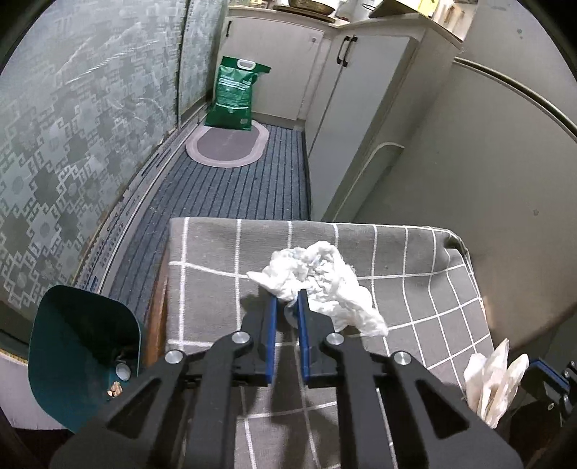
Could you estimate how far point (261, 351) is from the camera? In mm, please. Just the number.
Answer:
74
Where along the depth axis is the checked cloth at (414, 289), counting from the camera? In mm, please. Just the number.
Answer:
161
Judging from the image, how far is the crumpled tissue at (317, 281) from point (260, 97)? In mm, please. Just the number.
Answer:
1290
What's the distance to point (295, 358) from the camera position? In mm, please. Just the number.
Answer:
113
